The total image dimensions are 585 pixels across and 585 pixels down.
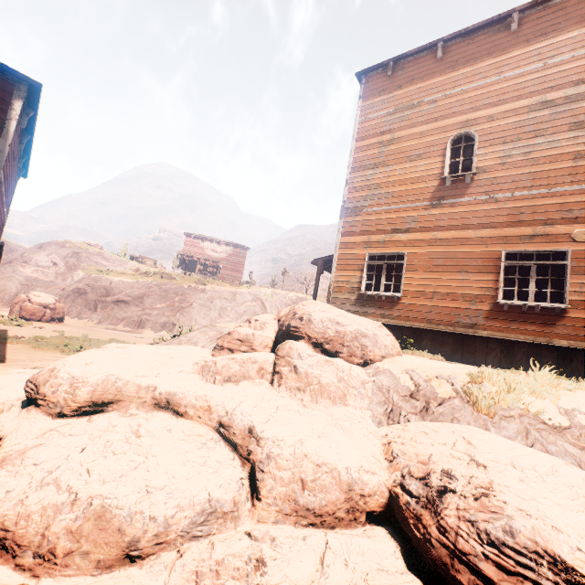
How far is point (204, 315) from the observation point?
27.8 meters

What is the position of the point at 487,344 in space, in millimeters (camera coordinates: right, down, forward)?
(5405, 1430, 8102)

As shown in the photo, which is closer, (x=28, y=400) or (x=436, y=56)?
(x=28, y=400)

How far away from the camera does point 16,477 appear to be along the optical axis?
247 cm

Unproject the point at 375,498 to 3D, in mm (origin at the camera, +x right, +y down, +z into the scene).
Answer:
(825, 2056, 2918)

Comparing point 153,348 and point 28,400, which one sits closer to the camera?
point 28,400

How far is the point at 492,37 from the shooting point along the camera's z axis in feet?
31.4

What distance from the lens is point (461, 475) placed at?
101 inches

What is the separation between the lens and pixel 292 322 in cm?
570

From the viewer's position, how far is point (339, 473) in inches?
114

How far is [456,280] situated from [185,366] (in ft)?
26.1

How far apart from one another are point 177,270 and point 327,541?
1718 inches

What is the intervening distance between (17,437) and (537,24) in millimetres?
15157

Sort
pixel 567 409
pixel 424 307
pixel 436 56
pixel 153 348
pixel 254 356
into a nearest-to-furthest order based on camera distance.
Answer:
pixel 567 409 < pixel 254 356 < pixel 153 348 < pixel 424 307 < pixel 436 56

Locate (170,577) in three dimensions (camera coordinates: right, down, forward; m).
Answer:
(-0.90, 2.11, 2.17)

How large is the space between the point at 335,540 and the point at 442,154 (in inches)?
430

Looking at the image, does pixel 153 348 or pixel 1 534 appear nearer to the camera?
pixel 1 534

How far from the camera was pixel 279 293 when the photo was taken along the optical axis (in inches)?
1340

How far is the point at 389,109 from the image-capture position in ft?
36.9

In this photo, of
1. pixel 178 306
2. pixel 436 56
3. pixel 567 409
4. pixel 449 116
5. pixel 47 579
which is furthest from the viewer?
pixel 178 306

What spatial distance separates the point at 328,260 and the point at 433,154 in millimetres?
5871

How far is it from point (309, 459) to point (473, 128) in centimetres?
1095

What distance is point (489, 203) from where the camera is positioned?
8.67m
